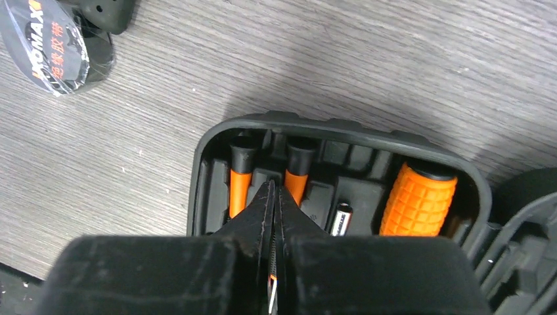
Q: I want to know how far pixel x=346, y=23 is from the thick orange handle at x=418, y=199. No need to be exact. Answer in a sentence.
A: The Euclidean distance from pixel x=346, y=23 to the thick orange handle at x=418, y=199 measures 89 mm.
Q: Pixel x=125, y=49 vs the thick orange handle at x=418, y=199, which is nearer the lens? Answer in a sentence.
A: When pixel x=125, y=49 and the thick orange handle at x=418, y=199 are compared by distance to the camera, the closer is the thick orange handle at x=418, y=199.
Q: How far into the scene is pixel x=346, y=23, counting from the camera? No need to be exact. Answer in a sentence.
A: Pixel x=346, y=23 has a depth from the camera of 135 mm.
Q: Depth to pixel x=34, y=281, please. No need to be exact. Answer in a sentence.
A: The distance from the camera to pixel x=34, y=281 is 286 mm.
Q: am i right that pixel x=182, y=131 is further from camera than pixel x=253, y=212
A: Yes.
Q: Distance of pixel x=333, y=33 from the lens? No need to be exact. Answer in a sentence.
A: Looking through the camera, pixel x=333, y=33 is about 138 mm away.
Q: Please determine how far apart pixel x=333, y=33 and pixel x=464, y=232 are. No need to be exact. Answer in a sentence.
A: The distance from pixel x=333, y=33 to pixel x=464, y=232 is 114 mm.
